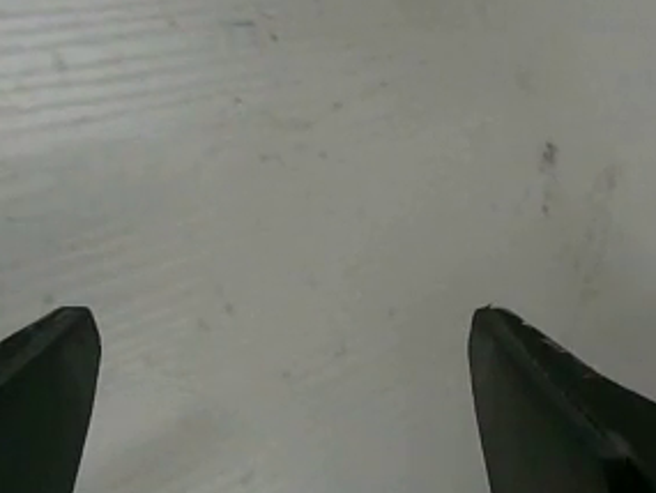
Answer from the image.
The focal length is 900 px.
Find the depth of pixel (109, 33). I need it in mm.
201 mm
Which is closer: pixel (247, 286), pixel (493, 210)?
pixel (247, 286)
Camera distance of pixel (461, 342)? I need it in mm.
261 mm
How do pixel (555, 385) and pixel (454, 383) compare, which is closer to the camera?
pixel (555, 385)
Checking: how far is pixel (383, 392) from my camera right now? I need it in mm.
242 mm
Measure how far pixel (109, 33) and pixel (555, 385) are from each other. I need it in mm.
138 mm
